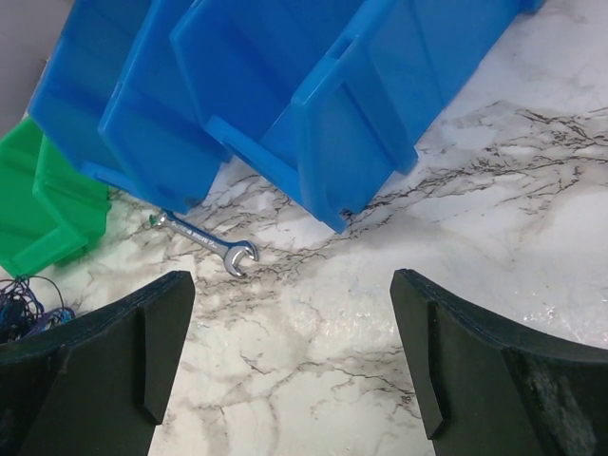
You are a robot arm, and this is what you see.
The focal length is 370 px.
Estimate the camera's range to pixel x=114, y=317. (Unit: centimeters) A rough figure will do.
9
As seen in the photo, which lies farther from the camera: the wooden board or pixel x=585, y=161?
wooden board not visible
